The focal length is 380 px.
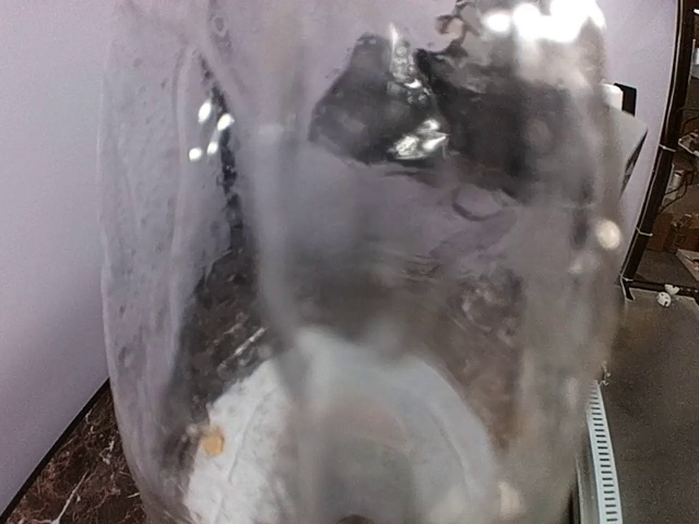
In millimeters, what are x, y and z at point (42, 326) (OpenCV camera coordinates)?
(-460, 98, 445)

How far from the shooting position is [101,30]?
45.2 centimetres

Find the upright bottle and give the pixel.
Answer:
(360,328)

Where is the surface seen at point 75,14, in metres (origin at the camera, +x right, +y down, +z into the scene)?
(-0.415, -0.389, 0.393)

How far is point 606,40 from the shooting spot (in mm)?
514

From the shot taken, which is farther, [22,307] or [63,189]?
[63,189]

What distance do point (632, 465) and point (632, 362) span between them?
23.4 centimetres

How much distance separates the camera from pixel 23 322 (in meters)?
0.41

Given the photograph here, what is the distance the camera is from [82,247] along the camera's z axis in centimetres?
51.7

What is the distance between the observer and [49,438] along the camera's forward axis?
1.455ft

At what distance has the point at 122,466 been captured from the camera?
0.43m

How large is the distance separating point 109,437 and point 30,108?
506 millimetres

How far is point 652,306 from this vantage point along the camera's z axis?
2.211 feet

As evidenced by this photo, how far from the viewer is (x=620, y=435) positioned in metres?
0.43

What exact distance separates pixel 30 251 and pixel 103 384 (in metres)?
0.28

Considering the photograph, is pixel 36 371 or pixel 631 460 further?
pixel 36 371

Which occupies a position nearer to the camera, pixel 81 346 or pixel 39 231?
pixel 39 231

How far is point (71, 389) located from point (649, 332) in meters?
1.13
